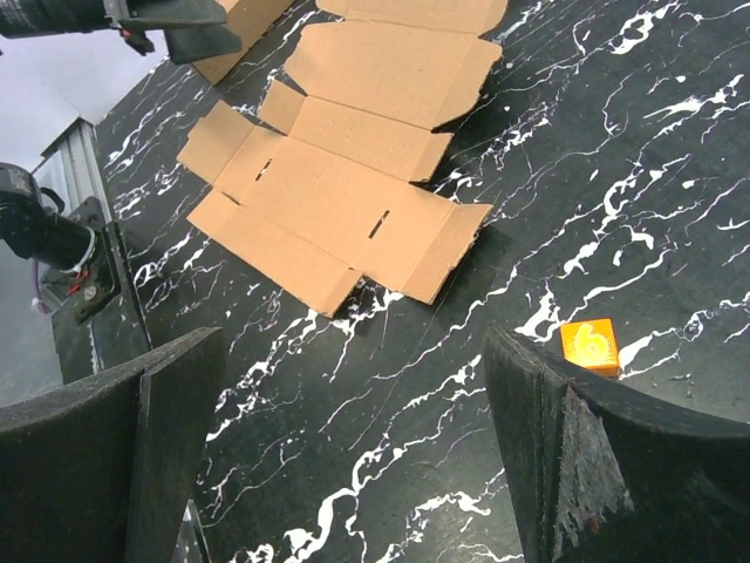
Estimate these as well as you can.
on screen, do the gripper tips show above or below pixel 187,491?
above

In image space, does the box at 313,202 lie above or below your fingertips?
above

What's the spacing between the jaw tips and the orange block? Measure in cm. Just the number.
17.8

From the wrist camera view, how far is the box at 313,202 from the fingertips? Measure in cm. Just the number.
32.1

